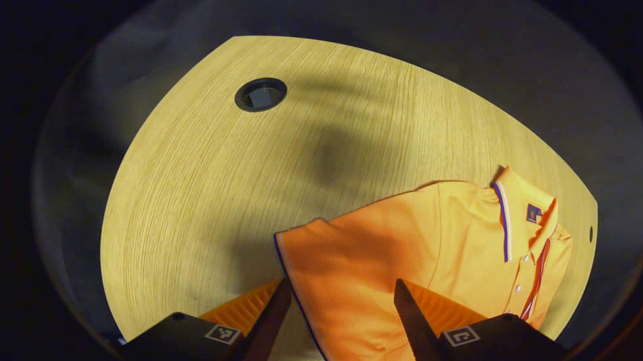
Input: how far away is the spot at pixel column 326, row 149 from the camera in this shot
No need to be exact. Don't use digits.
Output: eighteen centimetres
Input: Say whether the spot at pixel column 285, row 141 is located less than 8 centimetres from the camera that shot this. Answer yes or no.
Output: no
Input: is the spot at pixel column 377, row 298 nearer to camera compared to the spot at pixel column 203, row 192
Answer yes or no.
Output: yes
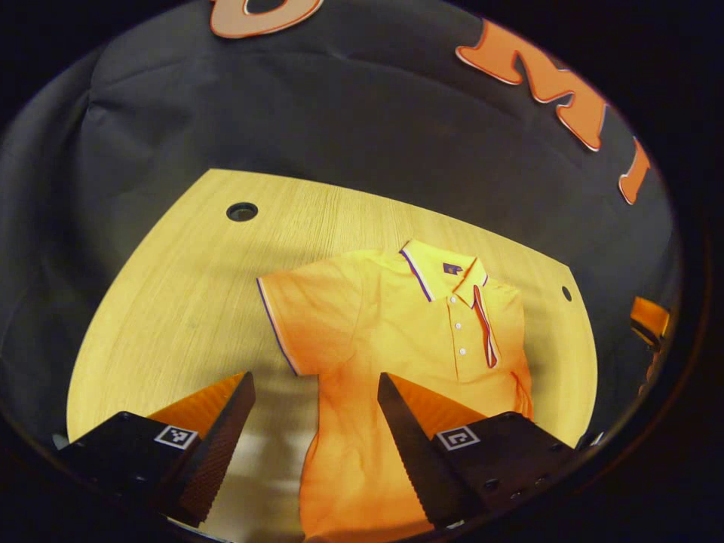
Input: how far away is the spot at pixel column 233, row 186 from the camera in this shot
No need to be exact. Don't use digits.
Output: forty centimetres
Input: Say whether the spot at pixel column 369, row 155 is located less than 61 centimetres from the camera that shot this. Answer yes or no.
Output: yes
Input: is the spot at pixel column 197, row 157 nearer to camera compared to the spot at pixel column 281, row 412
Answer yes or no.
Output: no
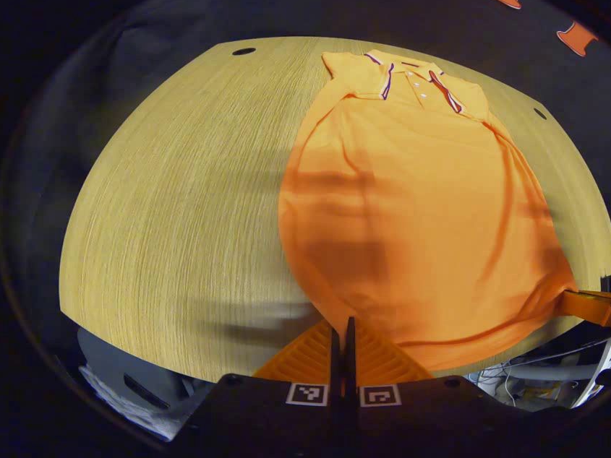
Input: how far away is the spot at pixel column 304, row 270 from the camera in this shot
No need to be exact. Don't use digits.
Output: nineteen centimetres
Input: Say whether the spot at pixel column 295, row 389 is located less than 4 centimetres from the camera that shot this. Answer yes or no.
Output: no
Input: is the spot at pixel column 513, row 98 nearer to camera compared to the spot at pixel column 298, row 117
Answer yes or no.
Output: no
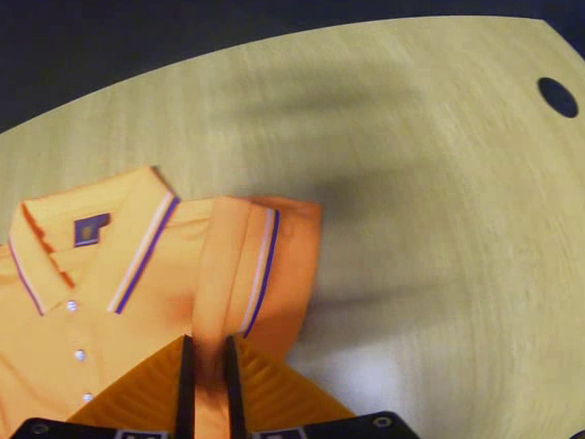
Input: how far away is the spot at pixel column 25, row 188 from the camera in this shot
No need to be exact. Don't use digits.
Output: twenty-five centimetres
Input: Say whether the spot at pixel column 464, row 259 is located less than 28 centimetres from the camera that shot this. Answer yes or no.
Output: yes
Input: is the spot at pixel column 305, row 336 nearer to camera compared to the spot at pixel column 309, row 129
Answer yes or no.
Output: yes
